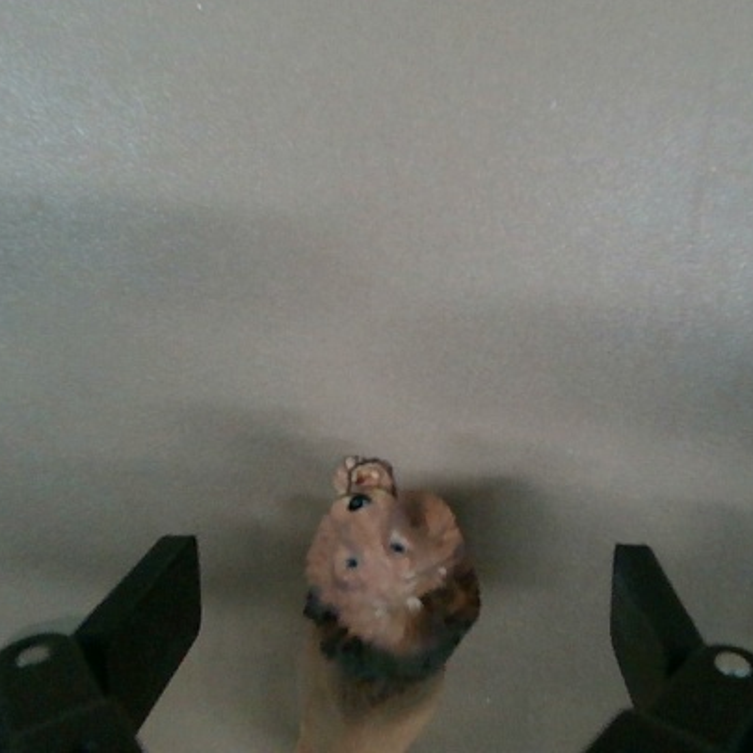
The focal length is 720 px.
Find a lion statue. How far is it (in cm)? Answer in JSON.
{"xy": [387, 577], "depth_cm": 11.5}
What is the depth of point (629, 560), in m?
0.14
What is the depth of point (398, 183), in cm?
17.8
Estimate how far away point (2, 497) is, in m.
0.18
